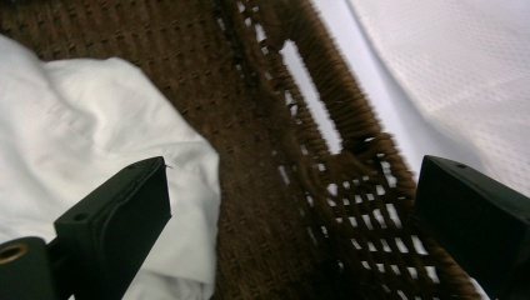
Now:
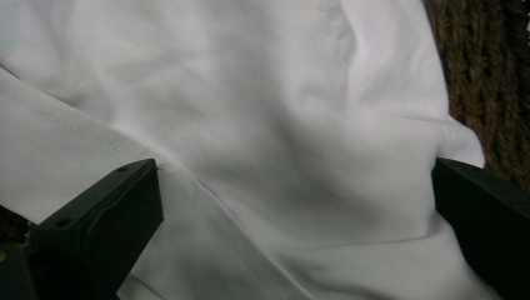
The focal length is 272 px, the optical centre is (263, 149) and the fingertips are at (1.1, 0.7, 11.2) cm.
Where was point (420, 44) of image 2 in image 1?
[151, 102]
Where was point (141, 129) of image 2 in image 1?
out of view
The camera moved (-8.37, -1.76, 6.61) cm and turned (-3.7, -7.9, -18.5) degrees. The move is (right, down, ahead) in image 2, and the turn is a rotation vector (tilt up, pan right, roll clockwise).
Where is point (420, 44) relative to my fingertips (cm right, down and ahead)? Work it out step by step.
Match in image 1: (151, 102)
Lens distortion: small
With the camera's turn undone = (151, 102) rotated by (3.7, 7.9, 18.5) degrees = (213, 60)
Shift in x = 213 − 420 = -207 px
Pixels from centre = 213 − 263 = -50 px
Depth = (focal length × move right − pixels from centre × move ahead) / shift = (272 × (-8.37) − (-50) × 6.61) / (-207) = (-2276.64 − (-330.5)) / (-207) = -1946.14 / (-207) = 9.4 cm
Right of the camera = (x − centre x) × depth / focal length = (420 − 263) × 9.4 / 272 = 5.4 cm
Down from the camera = (y − centre y) × depth / focal length = (44 − 149) × 9.4 / 272 = -3.6 cm
Offset = (right, down, depth) − fingertips = (5.4, -3.6, 9.4) − (1.1, 0.7, 11.2) = (4.3, -4.3, -1.8) cm
Between the fingers? no
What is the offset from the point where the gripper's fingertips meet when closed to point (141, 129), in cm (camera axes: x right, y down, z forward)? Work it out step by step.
Match in image 1: out of view, so can't triangulate
Depth by eye ≈ 10.9 cm
Right of the camera = (x − centre x) × depth / focal length = (141 − 263) × 10.9 / 272 = -4.9 cm
Down from the camera = (y − centre y) × depth / focal length = (129 − 149) × 10.9 / 272 = -0.8 cm
Offset = (right, down, depth) − fingertips = (-4.9, -0.8, 10.9) − (1.1, 0.7, 11.2) = (-6.0, -1.5, -0.3) cm
Between the fingers? no
